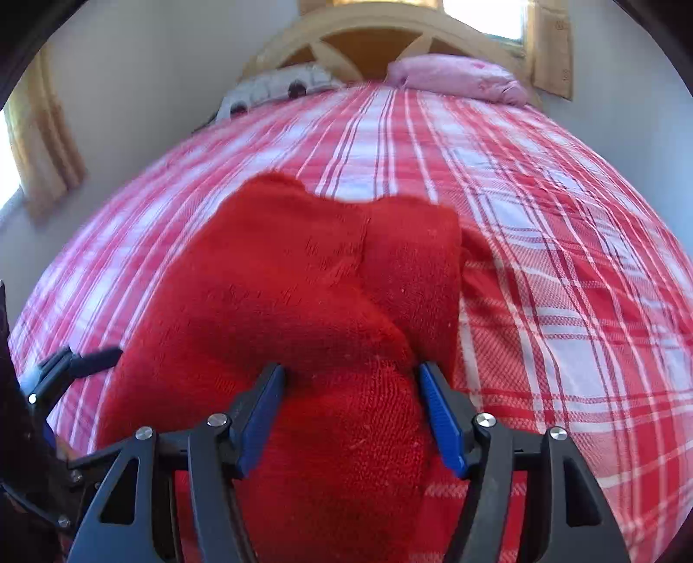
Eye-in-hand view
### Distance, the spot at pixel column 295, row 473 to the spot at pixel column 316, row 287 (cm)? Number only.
9

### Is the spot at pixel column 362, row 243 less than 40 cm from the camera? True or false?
true

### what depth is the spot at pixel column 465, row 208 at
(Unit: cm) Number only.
23

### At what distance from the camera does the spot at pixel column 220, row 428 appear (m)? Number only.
0.07

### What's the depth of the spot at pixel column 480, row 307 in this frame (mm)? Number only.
164

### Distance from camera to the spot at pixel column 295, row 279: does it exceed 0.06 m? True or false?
true

